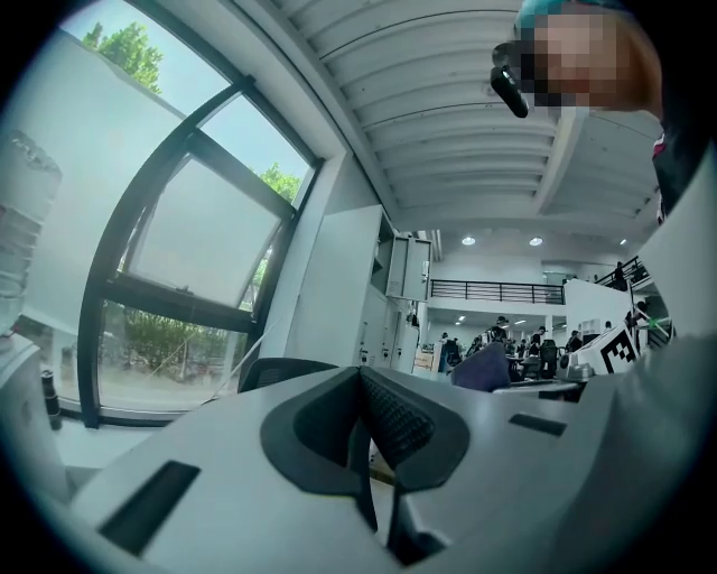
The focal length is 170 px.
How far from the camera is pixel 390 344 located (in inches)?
46.51

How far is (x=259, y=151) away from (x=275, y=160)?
0.155 meters

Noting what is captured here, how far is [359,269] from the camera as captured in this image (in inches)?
33.17

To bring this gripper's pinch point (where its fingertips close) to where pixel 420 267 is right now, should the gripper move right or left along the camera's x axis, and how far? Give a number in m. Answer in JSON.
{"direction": "right", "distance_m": 0.389}

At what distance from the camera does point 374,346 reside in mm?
918

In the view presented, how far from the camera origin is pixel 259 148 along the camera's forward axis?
98.5cm

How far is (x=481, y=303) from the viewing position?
604.5 cm

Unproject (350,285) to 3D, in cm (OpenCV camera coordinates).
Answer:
(-5.2, 0.8, 83.6)

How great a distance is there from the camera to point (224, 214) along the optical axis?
0.896 metres

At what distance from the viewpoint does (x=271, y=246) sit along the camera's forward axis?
1218 millimetres

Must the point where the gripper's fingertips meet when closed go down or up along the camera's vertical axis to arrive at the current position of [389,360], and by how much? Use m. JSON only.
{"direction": "down", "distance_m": 0.517}

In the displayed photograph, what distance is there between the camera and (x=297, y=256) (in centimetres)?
111.9

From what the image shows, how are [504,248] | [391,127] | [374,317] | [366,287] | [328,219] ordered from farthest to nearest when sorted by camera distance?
1. [504,248]
2. [391,127]
3. [328,219]
4. [374,317]
5. [366,287]

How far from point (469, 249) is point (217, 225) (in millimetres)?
8227

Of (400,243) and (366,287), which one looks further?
(400,243)

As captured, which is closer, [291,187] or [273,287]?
[273,287]

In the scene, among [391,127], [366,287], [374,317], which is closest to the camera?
[366,287]

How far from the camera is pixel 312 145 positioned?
131.0 cm

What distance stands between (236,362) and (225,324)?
34.0cm

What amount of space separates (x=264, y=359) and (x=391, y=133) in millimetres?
2066

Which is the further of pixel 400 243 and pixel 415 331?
pixel 415 331

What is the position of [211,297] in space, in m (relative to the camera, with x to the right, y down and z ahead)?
(-1.000, 0.093, 0.917)

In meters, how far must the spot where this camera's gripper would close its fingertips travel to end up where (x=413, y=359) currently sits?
2.056

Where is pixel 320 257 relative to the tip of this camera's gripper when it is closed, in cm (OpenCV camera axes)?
(-24.8, -21.4, 89.4)

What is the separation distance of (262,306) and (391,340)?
3.084 ft

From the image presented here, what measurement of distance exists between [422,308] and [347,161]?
638.9 cm

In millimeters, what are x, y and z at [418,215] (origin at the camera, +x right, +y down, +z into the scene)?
(853, -1003, 2328)
